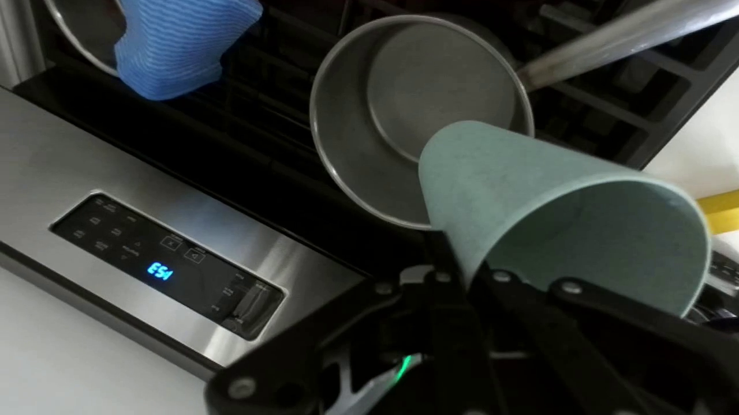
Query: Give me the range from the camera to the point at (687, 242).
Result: 15.5 cm
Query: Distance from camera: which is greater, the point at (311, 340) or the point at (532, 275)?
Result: the point at (532, 275)
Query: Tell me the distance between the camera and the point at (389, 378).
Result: 12.0 cm
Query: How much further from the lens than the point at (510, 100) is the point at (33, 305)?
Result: 10.1 cm
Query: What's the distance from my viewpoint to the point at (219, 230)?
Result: 51.5 cm
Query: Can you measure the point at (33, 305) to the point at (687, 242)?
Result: 62.1 cm
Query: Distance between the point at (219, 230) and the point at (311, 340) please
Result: 45.2 cm
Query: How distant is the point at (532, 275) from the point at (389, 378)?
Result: 12.0 cm
